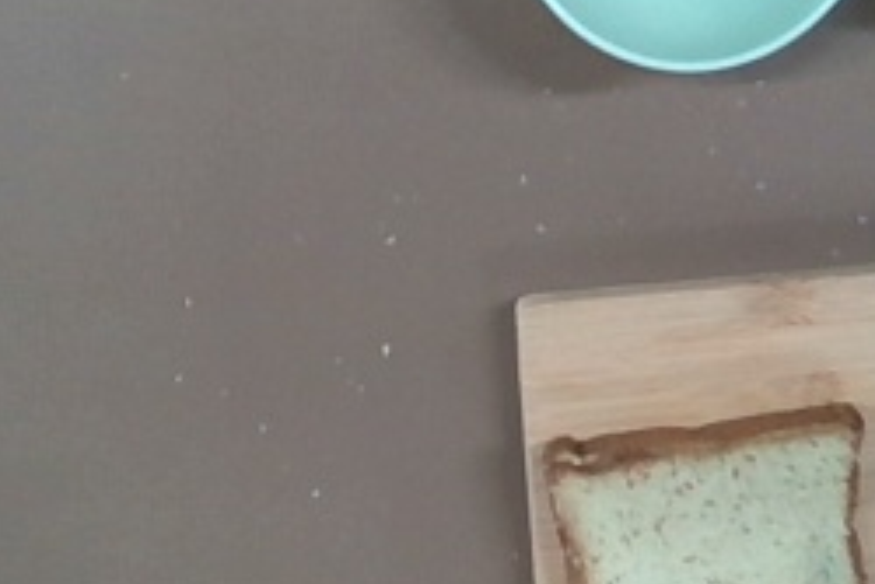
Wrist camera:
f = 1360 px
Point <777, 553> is 1.2 inches above the table.
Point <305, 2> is 0.0 inches above the table.
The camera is 19.1 inches above the table.
